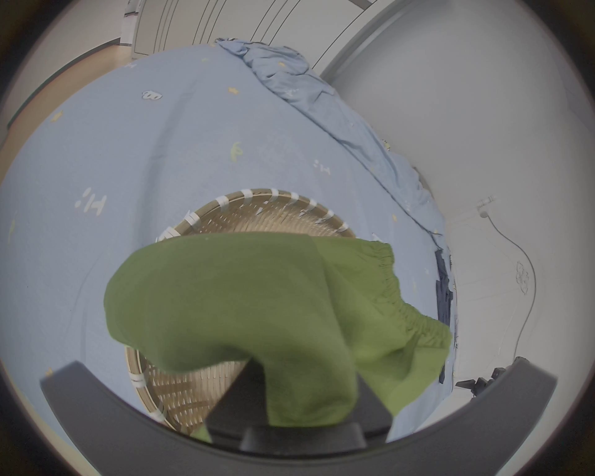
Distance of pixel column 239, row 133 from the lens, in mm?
I'd estimate 257 millimetres.
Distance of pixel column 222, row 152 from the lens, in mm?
I'd estimate 227 millimetres.
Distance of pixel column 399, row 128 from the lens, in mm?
I'd estimate 1113 millimetres.
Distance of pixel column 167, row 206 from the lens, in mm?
I'd estimate 161 millimetres.
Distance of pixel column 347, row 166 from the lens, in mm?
I'd estimate 432 millimetres.
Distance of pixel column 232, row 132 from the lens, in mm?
I'd estimate 250 millimetres.
